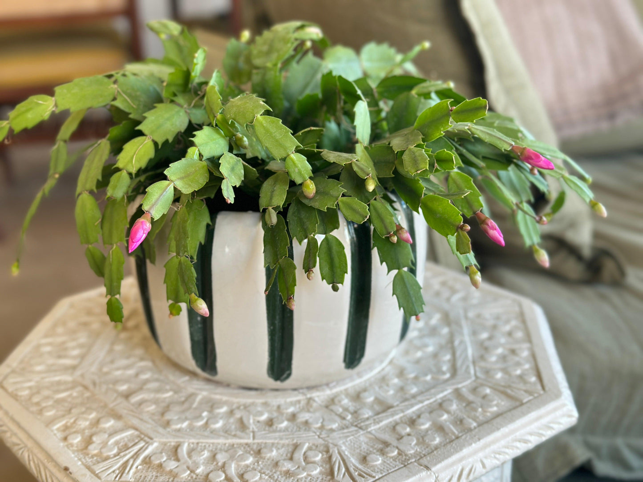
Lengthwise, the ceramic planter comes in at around 8.2 inches.
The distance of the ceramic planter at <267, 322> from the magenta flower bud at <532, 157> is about 8.8 inches.
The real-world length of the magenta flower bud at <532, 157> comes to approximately 1.2 inches.
